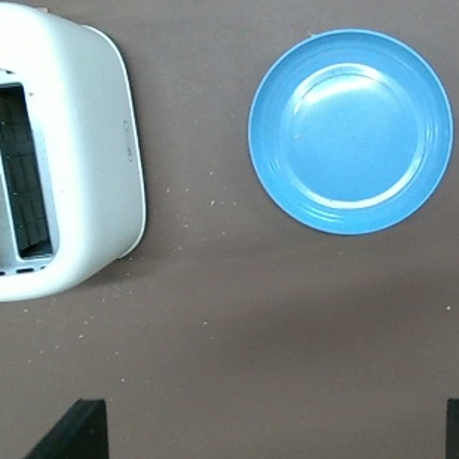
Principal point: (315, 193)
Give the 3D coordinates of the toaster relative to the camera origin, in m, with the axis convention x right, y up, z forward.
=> (-0.200, 0.082, 0.412)
